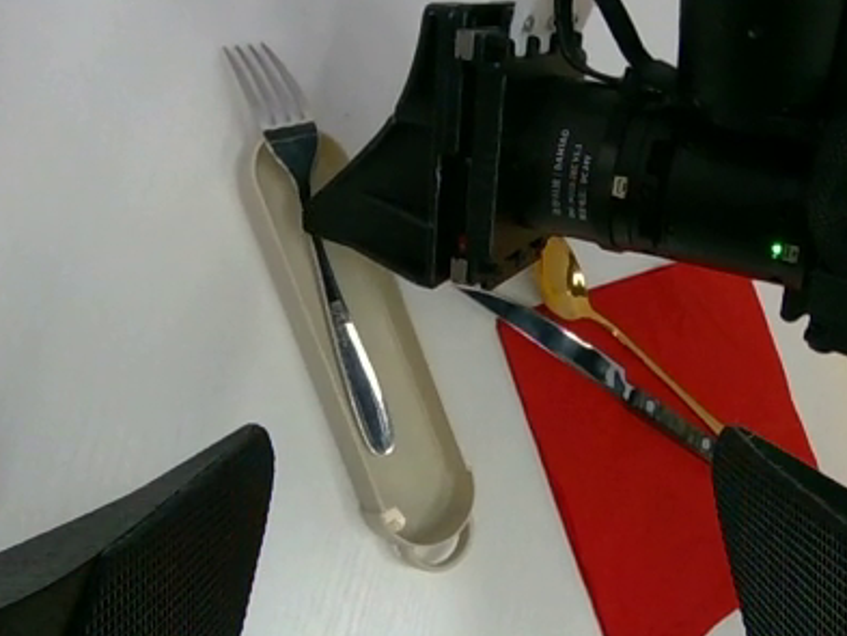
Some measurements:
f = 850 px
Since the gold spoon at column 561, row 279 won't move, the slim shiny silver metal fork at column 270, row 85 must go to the right in the image to meet it.
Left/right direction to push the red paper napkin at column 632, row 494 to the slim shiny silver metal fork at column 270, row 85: left.
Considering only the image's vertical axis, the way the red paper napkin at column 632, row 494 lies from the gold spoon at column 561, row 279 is down.
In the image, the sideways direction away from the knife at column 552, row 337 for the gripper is left.
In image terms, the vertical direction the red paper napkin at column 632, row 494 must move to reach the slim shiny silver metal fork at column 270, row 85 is up.
